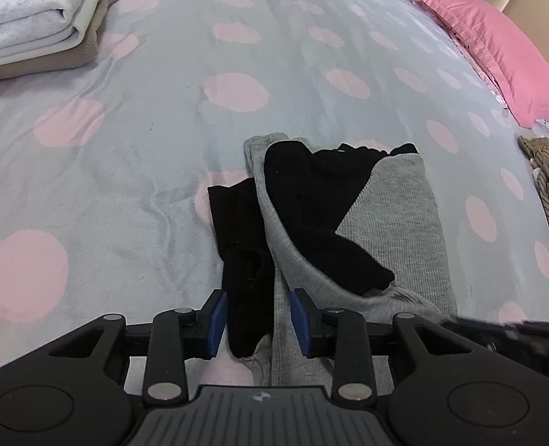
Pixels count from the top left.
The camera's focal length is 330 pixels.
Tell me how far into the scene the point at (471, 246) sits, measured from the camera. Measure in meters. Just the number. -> 0.338
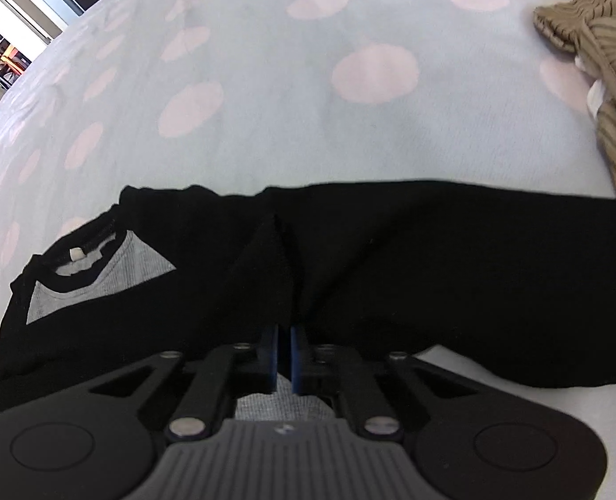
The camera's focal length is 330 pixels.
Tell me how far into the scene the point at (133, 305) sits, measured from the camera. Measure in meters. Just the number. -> 0.203
